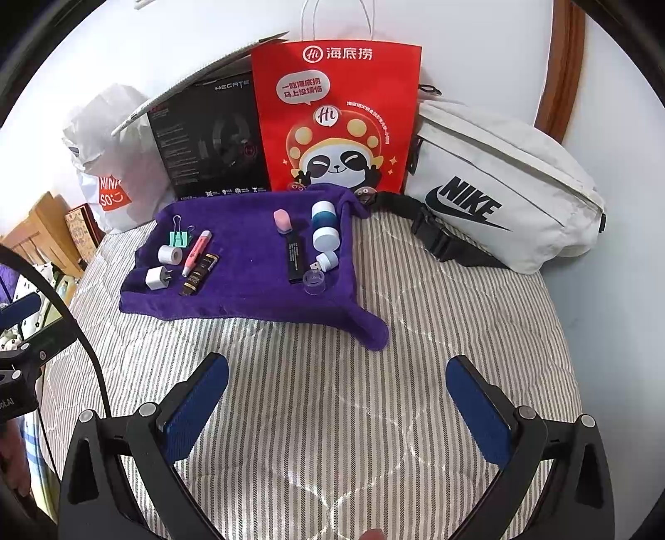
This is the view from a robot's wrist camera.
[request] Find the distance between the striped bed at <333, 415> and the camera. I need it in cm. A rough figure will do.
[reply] 23
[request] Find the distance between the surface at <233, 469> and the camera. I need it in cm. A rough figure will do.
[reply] 19
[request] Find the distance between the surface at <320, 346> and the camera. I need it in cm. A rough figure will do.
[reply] 28
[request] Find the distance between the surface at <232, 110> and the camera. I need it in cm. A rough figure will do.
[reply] 30
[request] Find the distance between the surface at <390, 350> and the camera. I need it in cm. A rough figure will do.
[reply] 27
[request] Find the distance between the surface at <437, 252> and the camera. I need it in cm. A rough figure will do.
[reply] 34
